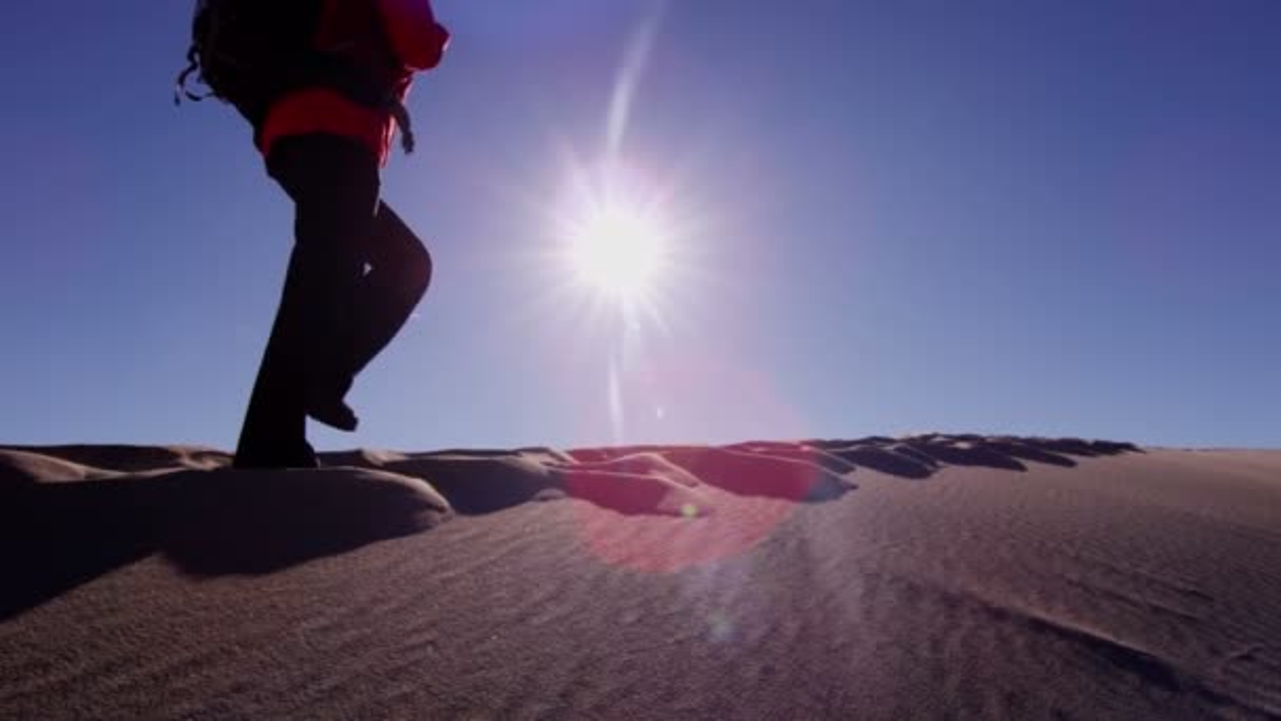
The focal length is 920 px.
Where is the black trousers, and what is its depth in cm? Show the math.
Pixel: (329, 291)
Opposite edges: (287, 464), (363, 148)
Size in the image = √((363 − 287)² + (464 − 148)²) = 325 px
Real size ≈ 80.0 cm
Depth = focal length × real size ÷ size in the image = 920 × 80.0 ÷ 325 = 226.5 cm
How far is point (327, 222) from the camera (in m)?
2.216
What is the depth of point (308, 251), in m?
2.221
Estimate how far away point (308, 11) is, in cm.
217.6
